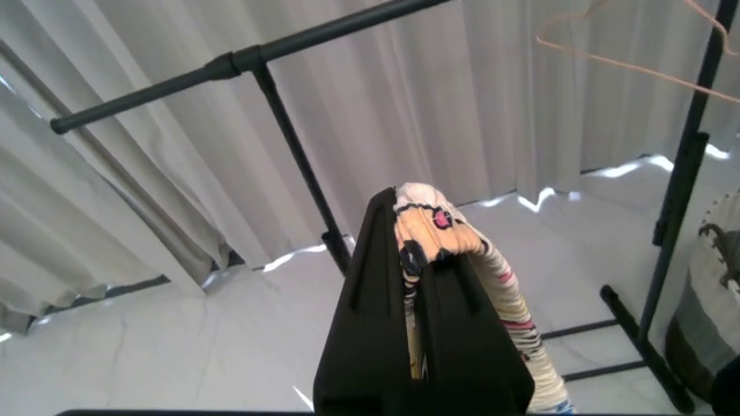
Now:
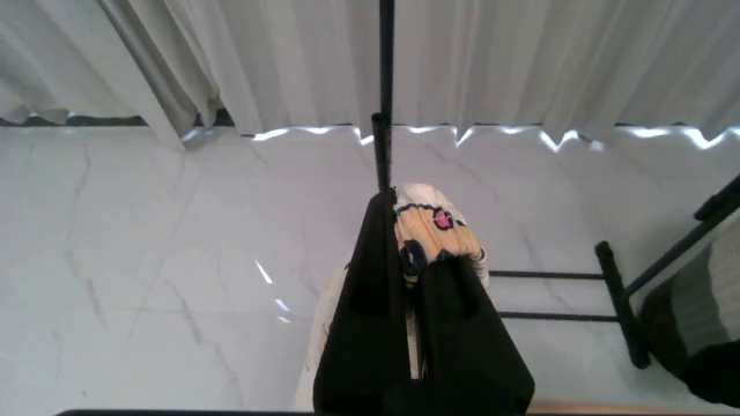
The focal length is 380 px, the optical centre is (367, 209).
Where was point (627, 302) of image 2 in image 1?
[647, 342]
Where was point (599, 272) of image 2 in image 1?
[611, 317]
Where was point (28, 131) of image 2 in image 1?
[75, 311]
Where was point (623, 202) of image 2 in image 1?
[616, 241]
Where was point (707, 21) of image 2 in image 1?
[612, 73]
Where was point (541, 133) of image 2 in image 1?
[519, 198]
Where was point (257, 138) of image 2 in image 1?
[267, 268]
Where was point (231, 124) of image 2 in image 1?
[242, 261]
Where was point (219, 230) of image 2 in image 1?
[242, 363]
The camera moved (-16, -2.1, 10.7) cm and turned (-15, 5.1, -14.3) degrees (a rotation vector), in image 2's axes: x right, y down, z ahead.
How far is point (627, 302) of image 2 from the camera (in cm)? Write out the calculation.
Match in image 1: (647, 342)
Lens distortion: small
With the camera's turn undone = (647, 342) rotated by (15, -5.1, 14.3) degrees = (557, 287)
Disparity in x = 557 - 627 = -70 px
Pixels from centre = 557 - 367 = 190 px
Depth = (focal length × move right - pixels from centre × move ahead) / disparity = (380 × (-16) - 190 × 10.7) / (-70) = (-6080 - 2033) / (-70) = -8113 / (-70) = 115.9 cm
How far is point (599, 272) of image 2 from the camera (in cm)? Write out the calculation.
Match in image 1: (611, 317)
Lens distortion: small
With the camera's turn undone = (611, 317) rotated by (15, -5.1, 14.3) degrees = (536, 260)
Disparity in x = 536 - 599 = -63 px
Pixels from centre = 536 - 367 = 169 px
Depth = (focal length × move right - pixels from centre × move ahead) / disparity = (380 × (-16) - 169 × 10.7) / (-63) = (-6080 - 1808.3) / (-63) = -7888.3 / (-63) = 125.2 cm
